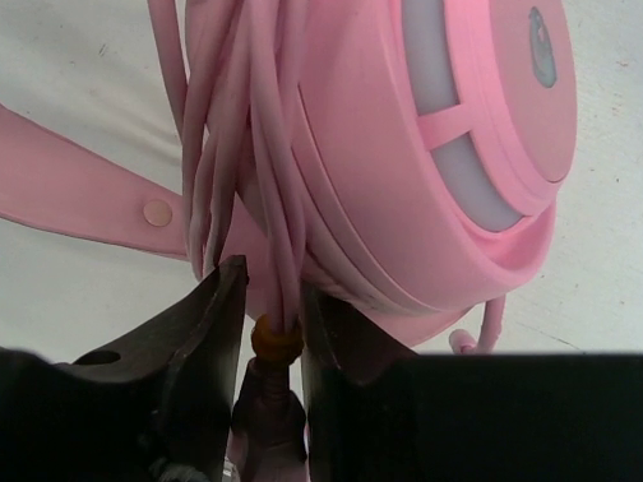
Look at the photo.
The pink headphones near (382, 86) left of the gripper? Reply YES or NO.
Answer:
NO
